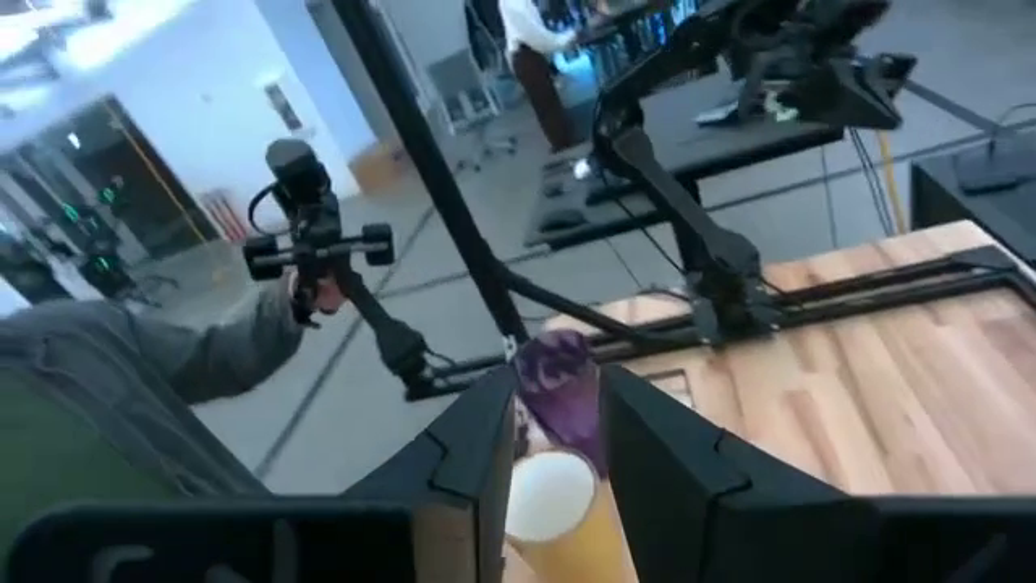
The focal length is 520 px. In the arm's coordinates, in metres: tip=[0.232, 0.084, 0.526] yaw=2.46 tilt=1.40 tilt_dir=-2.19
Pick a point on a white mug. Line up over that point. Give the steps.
White mug: pixel (549, 489)
Where the gripper would land: below the image
Gap right in the image ≈ -0.090 m
Gap up in the image ≈ 0.206 m
Image right, in the arm's axes = (cos(yaw), sin(yaw)) = (cos(2.46), sin(2.46)) = (-0.777, 0.630)
Image up, in the arm's axes = (-sin(yaw), cos(yaw)) = (-0.630, -0.777)
Move = gap right × image right + gap up × image up = -0.090 × (-0.777, 0.630) + 0.206 × (-0.630, -0.777) = (-0.060, -0.217) m
Goal = tip + move = (0.232, 0.084) + (-0.060, -0.217) = (0.172, -0.133) m
Distance to move = √((-0.060)² + (-0.217)²) = 0.225 m
Lined up to begin with (within 0.02 m)? 0.225 ≥ 0.02, so no
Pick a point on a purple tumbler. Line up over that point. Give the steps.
Purple tumbler: pixel (562, 389)
Where the gripper would land: below the image
Gap right in the image ≈ -0.067 m
Gap up in the image ≈ 0.309 m
Image right, in the arm's axes = (cos(yaw), sin(yaw)) = (cos(2.46), sin(2.46)) = (-0.777, 0.630)
Image up, in the arm's axes = (-sin(yaw), cos(yaw)) = (-0.630, -0.777)
Move = gap right × image right + gap up × image up = -0.067 × (-0.777, 0.630) + 0.309 × (-0.630, -0.777) = (-0.143, -0.282) m
Goal = tip + move = (0.232, 0.084) + (-0.143, -0.282) = (0.089, -0.198) m
Distance to move = √((-0.143)² + (-0.282)²) = 0.316 m
Lined up to begin with (within 0.02 m)? 0.316 ≥ 0.02, so no
